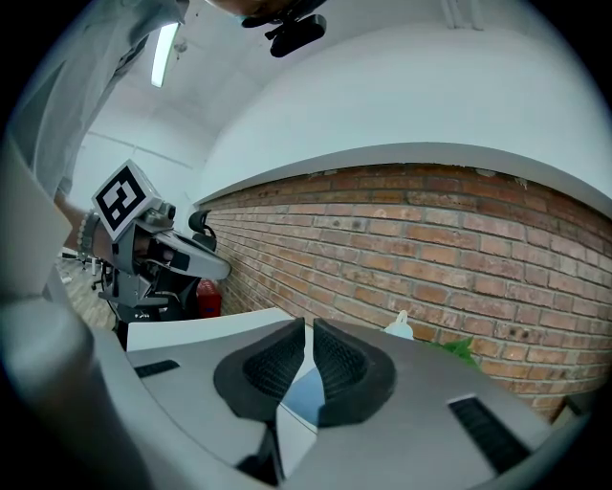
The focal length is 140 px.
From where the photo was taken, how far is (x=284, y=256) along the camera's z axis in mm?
741

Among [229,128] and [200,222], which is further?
[229,128]

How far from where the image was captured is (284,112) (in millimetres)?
774

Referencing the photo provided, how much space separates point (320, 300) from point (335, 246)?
0.752 feet

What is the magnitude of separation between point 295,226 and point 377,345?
69.3cm

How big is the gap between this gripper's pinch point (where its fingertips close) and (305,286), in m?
0.537

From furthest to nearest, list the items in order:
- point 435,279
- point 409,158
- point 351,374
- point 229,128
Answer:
point 229,128, point 409,158, point 435,279, point 351,374

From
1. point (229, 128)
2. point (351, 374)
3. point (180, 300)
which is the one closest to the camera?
point (351, 374)

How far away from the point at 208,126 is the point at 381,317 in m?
4.533

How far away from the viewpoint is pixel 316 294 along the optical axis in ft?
1.916

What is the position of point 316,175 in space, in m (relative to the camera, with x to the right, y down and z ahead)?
(0.052, -0.360, 0.709)

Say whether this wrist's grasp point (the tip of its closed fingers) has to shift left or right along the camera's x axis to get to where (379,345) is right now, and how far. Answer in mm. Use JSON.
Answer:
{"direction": "right", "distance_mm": 45}

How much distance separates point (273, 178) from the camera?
822 millimetres

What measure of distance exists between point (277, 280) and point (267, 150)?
787mm

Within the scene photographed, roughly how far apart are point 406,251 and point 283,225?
610mm

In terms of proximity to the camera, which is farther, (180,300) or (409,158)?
(180,300)

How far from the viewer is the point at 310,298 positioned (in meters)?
0.600

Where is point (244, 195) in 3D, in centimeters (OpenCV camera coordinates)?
(-57.1, -44.1, 120.6)

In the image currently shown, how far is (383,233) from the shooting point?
46.8 centimetres

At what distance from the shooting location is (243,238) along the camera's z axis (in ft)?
3.452

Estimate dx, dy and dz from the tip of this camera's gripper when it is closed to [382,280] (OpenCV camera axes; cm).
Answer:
(26.0, 7.1, 33.7)

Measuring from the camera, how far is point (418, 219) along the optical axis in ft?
1.325

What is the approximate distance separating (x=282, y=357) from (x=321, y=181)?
0.726 meters

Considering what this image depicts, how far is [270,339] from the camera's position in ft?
0.234

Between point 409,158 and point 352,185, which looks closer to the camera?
point 409,158

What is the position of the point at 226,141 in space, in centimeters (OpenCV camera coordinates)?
(-122.2, -155.7, 172.1)

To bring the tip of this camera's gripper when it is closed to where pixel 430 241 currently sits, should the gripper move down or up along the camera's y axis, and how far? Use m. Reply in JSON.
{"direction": "up", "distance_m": 0.061}
